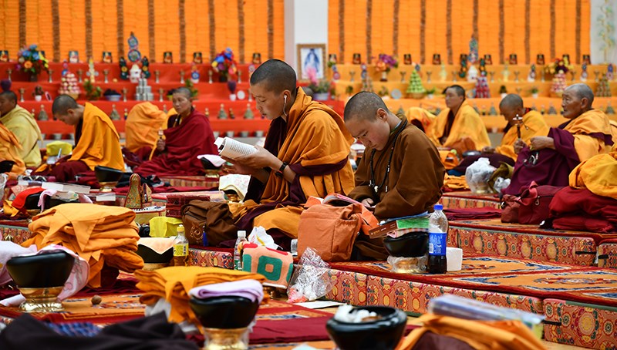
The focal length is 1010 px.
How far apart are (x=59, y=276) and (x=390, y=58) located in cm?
1328

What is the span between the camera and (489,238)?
6945mm

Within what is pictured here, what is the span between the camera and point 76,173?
10.3m

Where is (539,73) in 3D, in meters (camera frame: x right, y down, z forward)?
(4.15, -1.82, 18.22)

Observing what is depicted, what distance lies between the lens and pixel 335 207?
5.53 meters

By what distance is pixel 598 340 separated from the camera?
4.15 meters

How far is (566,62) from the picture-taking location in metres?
17.9

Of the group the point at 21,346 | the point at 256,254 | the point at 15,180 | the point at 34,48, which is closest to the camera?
the point at 21,346

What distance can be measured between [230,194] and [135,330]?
4.88 metres

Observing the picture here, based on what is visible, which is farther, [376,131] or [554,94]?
[554,94]

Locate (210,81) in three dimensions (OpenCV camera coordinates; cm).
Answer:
(-155, -148, 1603)

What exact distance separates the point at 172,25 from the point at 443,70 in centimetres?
475

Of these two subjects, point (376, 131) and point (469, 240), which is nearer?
point (376, 131)

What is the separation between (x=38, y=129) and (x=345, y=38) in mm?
7109

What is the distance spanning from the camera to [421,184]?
5.30m

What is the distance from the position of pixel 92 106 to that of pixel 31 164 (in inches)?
86.3

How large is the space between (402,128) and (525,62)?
14304 millimetres

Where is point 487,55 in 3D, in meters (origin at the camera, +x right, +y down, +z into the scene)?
(3.24, -2.15, 18.33)

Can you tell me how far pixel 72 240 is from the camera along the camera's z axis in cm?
469

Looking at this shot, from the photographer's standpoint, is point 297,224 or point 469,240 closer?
point 297,224

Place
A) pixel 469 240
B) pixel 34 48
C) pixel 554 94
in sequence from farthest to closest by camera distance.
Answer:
1. pixel 554 94
2. pixel 34 48
3. pixel 469 240

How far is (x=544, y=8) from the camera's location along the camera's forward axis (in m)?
19.5

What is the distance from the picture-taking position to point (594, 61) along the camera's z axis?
62.1 feet
